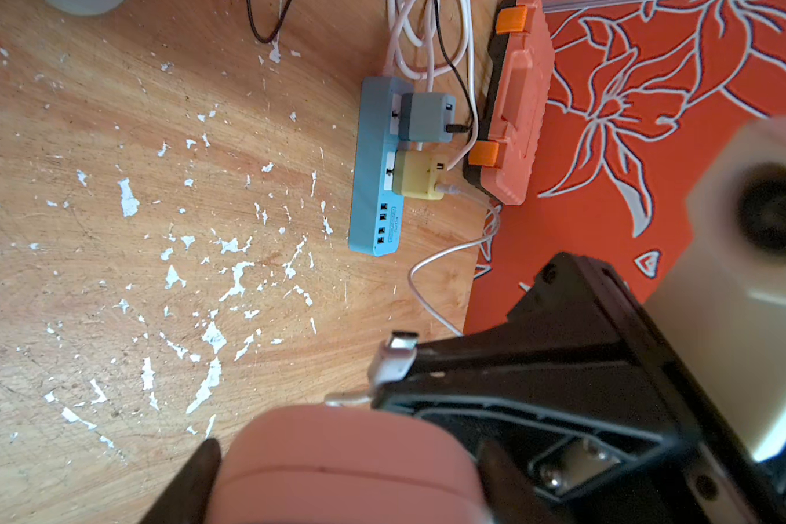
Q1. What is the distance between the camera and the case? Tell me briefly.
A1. The case is at a depth of 66 mm.

